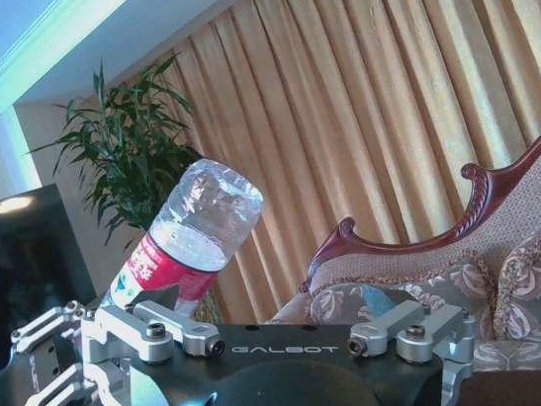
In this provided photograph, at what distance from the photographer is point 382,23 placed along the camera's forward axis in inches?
82.23

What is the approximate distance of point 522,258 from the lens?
50.60 inches

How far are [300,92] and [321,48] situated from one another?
0.905ft

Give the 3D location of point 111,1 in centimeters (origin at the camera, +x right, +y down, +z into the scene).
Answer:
(-80.3, -102.1, 190.2)

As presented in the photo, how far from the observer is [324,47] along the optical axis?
225.3 centimetres

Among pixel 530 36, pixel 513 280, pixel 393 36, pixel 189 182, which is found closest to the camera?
pixel 189 182

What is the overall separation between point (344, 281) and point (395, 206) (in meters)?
0.768

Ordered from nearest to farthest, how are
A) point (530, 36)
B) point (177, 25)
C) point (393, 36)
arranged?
point (530, 36), point (393, 36), point (177, 25)

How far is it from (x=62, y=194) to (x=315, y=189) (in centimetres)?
172.6

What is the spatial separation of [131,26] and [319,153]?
1318 mm

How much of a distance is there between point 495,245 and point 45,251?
232.0 centimetres

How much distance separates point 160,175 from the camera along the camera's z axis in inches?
82.91

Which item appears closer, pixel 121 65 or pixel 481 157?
pixel 481 157

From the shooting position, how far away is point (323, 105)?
7.617 feet

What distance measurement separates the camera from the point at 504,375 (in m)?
0.507

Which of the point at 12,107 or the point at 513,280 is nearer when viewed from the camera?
the point at 513,280

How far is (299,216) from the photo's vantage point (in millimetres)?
2548

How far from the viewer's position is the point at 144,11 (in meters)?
2.044

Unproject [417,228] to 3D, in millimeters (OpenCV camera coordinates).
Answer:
(828, 144, 2212)

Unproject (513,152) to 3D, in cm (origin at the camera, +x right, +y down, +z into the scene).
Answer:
(116.9, -24.3, 190.1)

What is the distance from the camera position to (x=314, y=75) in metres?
2.317

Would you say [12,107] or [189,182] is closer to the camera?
[189,182]

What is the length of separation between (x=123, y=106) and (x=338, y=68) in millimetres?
1271
